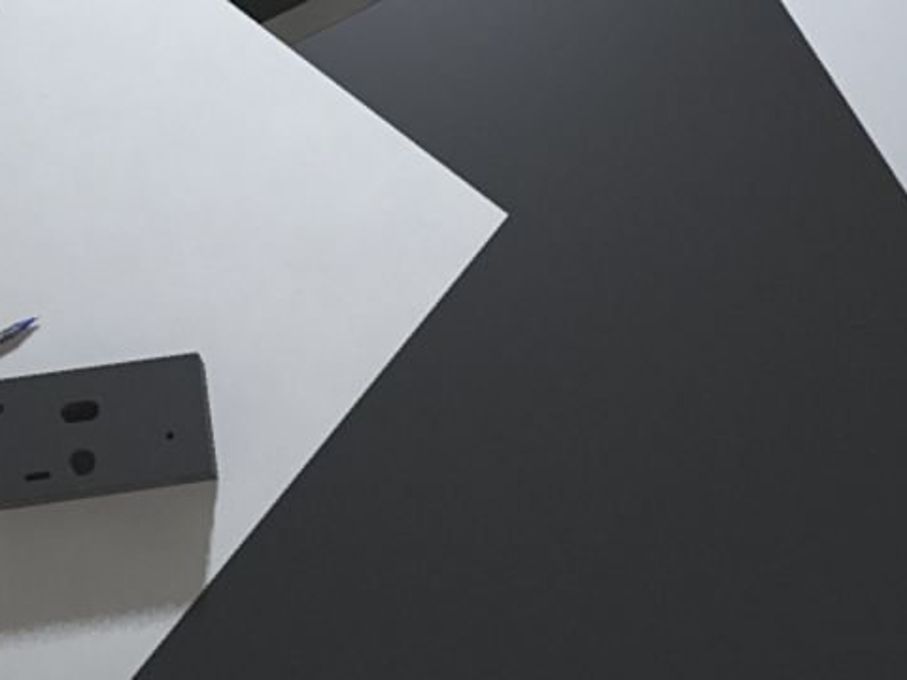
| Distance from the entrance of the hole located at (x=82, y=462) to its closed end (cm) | 1.0 |
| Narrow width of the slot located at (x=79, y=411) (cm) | 1.5 |
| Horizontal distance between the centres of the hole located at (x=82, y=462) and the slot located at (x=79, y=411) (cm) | 3.5 |
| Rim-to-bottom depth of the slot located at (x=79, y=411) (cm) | 2.7 |
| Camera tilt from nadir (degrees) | 13 |
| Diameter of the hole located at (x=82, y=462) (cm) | 1.9 |
